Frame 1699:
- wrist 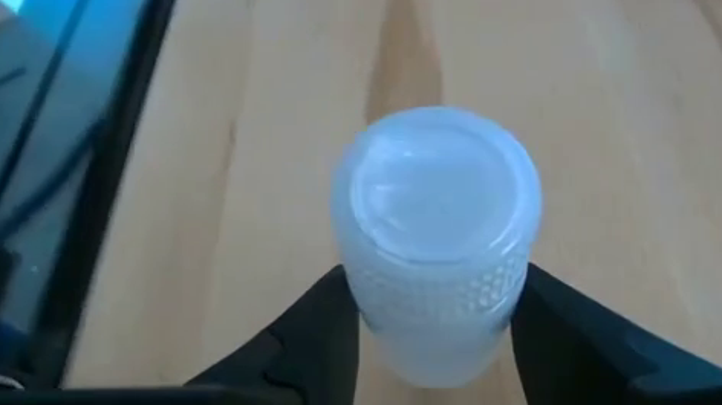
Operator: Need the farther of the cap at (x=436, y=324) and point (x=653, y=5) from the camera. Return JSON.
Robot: {"estimate": "point (x=653, y=5)"}
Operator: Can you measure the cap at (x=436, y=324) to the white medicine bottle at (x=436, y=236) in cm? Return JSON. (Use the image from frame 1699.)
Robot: {"estimate_cm": 2.0}
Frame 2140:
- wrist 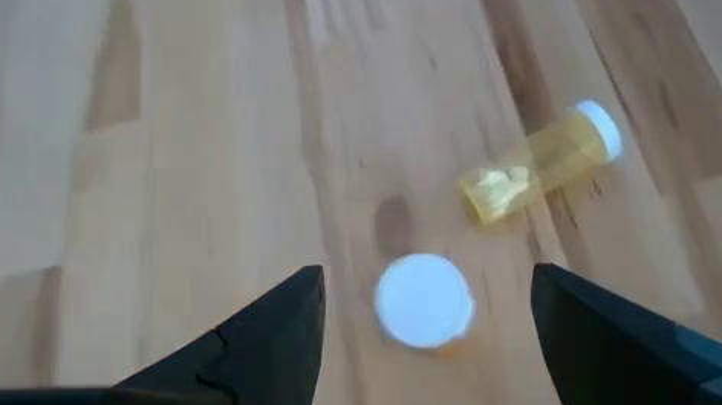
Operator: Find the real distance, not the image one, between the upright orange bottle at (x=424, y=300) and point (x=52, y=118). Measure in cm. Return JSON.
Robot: {"estimate_cm": 23.1}
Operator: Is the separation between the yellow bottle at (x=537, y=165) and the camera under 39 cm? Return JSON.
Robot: {"estimate": true}
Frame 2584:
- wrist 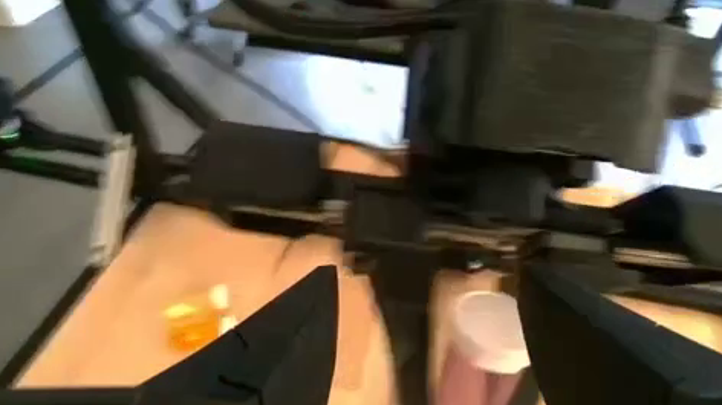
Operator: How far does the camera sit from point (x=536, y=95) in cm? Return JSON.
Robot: {"estimate_cm": 13.2}
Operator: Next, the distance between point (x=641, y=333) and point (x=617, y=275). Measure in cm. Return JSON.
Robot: {"estimate_cm": 9.8}
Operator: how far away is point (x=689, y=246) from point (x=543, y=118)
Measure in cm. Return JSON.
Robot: {"estimate_cm": 6.4}
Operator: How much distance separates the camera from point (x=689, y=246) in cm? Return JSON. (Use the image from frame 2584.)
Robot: {"estimate_cm": 14.5}
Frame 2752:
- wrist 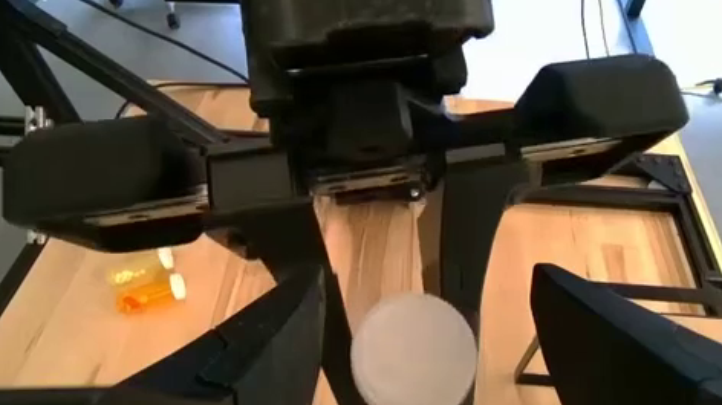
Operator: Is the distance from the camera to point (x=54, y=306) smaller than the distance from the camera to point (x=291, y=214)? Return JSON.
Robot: {"estimate": false}
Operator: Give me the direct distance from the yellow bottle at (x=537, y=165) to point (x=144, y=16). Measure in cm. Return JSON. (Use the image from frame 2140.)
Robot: {"estimate_cm": 22.8}
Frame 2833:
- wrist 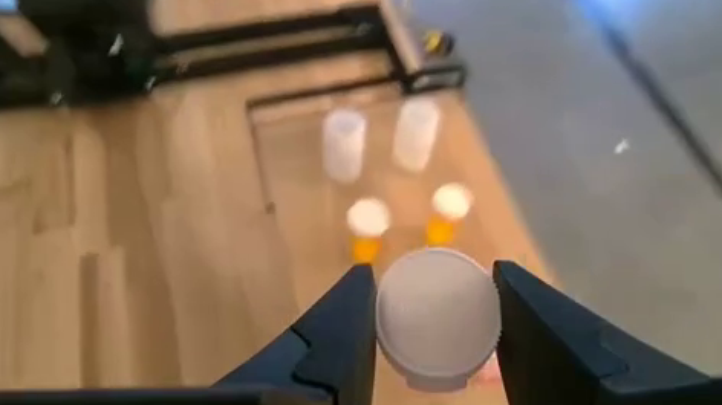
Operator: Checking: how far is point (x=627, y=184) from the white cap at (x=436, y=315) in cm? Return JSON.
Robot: {"estimate_cm": 180.9}
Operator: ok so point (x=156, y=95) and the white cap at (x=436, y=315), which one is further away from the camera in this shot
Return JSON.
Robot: {"estimate": "point (x=156, y=95)"}
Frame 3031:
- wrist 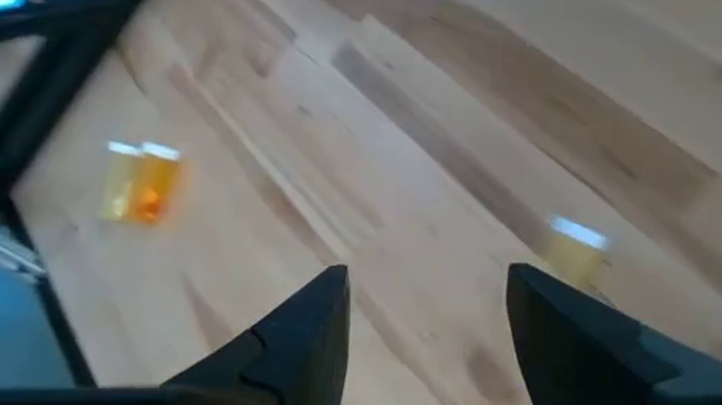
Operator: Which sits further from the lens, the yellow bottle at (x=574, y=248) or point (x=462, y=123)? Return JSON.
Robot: {"estimate": "point (x=462, y=123)"}
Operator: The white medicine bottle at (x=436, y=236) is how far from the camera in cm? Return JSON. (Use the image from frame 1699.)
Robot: {"estimate_cm": 7.0}
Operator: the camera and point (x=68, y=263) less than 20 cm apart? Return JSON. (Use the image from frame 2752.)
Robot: {"estimate": false}
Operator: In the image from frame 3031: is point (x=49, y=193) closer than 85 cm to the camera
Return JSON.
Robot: {"estimate": true}
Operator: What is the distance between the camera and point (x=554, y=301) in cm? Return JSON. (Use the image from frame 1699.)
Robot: {"estimate_cm": 8.2}
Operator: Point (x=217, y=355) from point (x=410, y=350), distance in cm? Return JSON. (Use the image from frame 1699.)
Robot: {"estimate_cm": 7.7}
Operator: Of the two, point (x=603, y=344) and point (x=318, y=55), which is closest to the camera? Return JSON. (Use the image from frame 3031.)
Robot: {"estimate": "point (x=603, y=344)"}
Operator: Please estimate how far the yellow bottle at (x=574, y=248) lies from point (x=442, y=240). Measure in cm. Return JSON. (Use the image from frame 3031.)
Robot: {"estimate_cm": 7.2}
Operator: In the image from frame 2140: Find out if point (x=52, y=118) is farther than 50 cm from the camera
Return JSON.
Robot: {"estimate": false}
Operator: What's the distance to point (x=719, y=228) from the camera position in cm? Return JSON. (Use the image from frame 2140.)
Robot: {"estimate_cm": 18.4}
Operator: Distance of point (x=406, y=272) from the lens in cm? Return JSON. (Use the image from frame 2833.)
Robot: {"estimate_cm": 9.8}
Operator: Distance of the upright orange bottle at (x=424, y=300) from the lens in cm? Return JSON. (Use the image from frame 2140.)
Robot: {"estimate_cm": 13.8}
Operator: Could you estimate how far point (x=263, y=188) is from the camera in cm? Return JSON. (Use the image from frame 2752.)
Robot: {"estimate_cm": 13.5}
